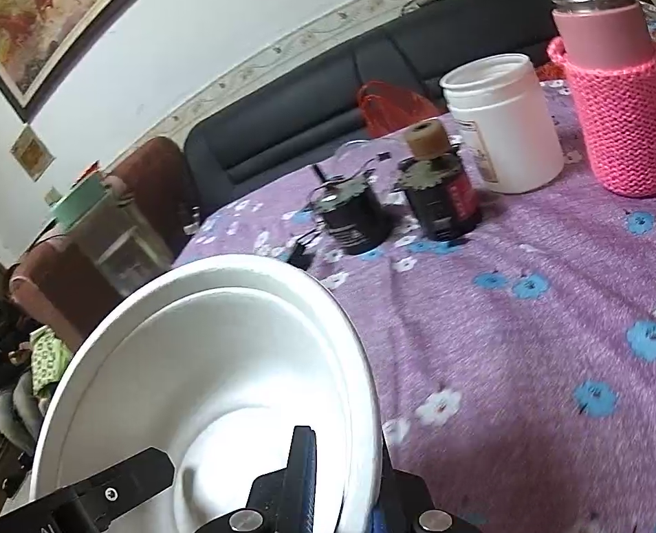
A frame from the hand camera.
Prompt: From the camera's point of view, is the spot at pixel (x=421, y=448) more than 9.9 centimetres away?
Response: yes

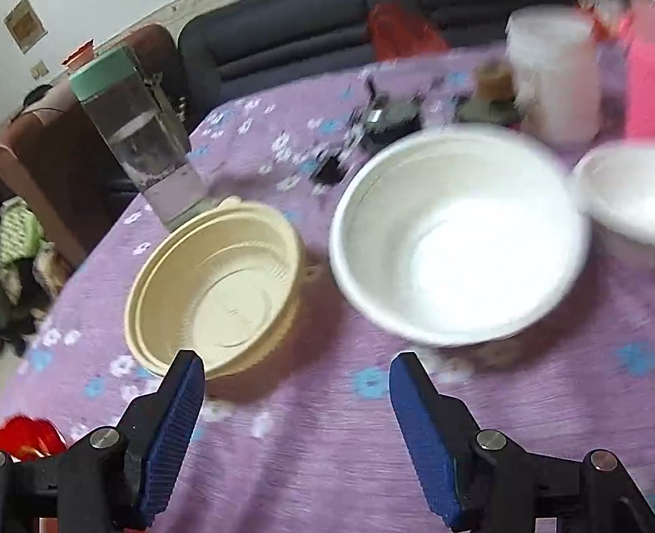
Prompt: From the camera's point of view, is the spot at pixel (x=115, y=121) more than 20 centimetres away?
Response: yes

